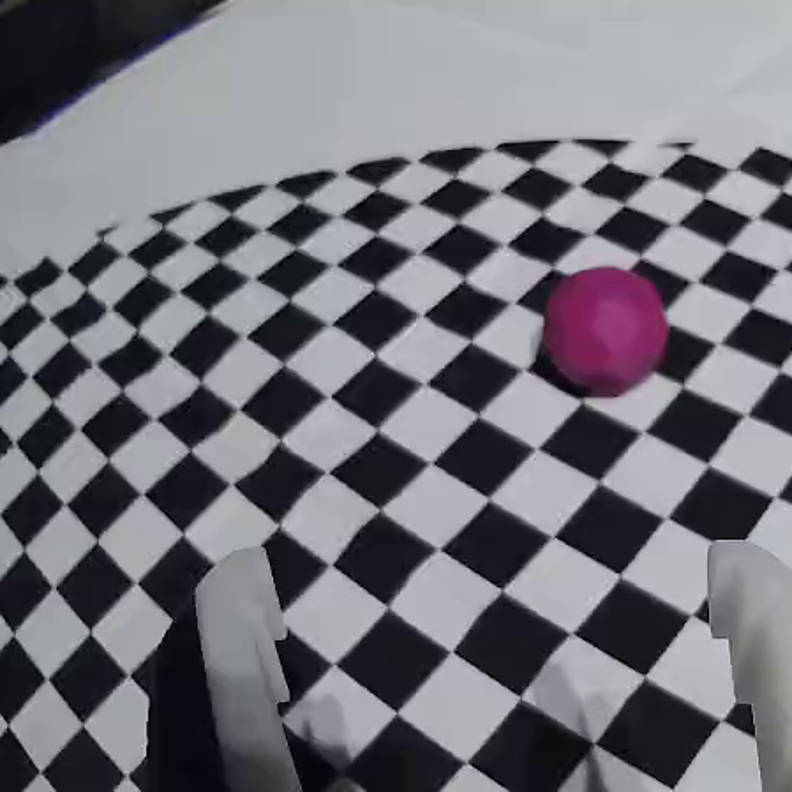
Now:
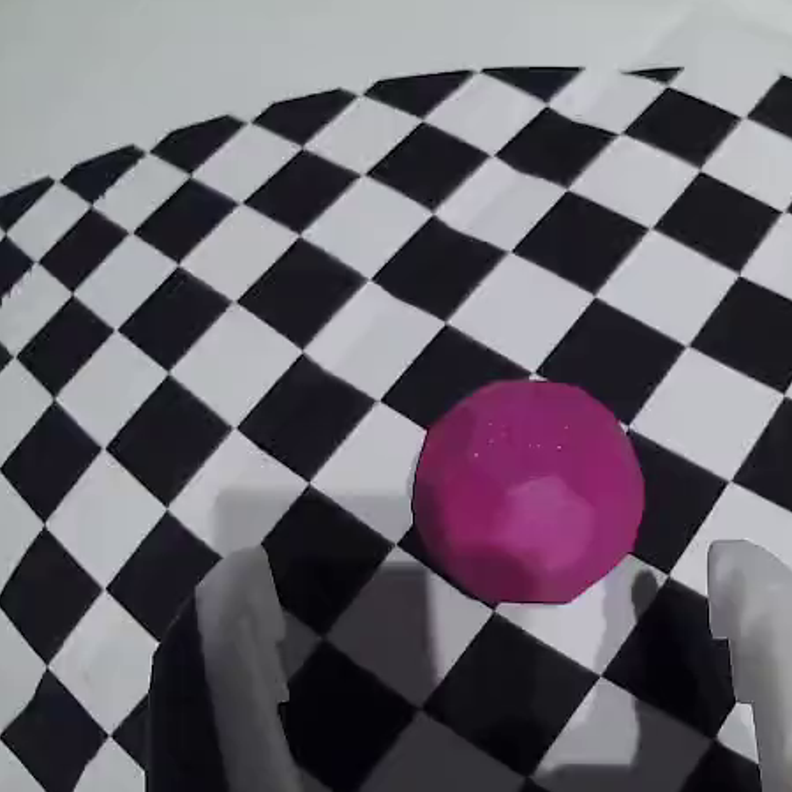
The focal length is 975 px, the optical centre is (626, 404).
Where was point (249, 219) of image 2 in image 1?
[424, 212]
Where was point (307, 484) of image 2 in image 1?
[470, 342]
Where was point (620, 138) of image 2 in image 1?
[656, 180]
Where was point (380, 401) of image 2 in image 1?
[514, 303]
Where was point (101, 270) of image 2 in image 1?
[318, 236]
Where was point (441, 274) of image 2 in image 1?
[549, 243]
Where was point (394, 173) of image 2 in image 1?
[516, 193]
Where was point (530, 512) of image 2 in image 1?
[610, 314]
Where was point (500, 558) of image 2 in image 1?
[592, 340]
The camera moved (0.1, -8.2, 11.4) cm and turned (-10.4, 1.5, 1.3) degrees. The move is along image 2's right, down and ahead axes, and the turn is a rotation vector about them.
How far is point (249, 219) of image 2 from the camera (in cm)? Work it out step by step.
Same point in image 1: (424, 212)
Lens distortion: too large to triangulate
Depth ≈ 19.3 cm
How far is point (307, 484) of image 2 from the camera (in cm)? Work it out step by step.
Same point in image 1: (470, 342)
Lens distortion: too large to triangulate
Depth ≈ 16.1 cm
